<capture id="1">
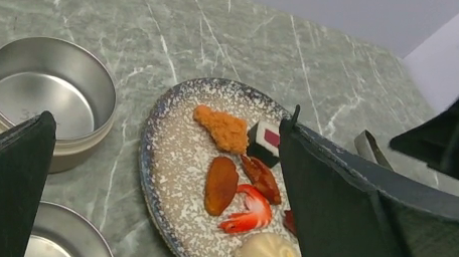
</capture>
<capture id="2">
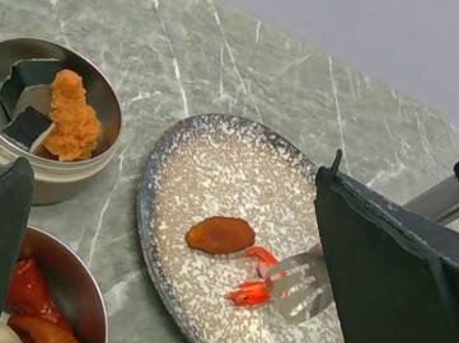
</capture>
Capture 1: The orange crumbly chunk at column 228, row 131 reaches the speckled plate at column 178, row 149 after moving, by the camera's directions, 5.3 cm to the left, 1.6 cm down and 1.7 cm back.
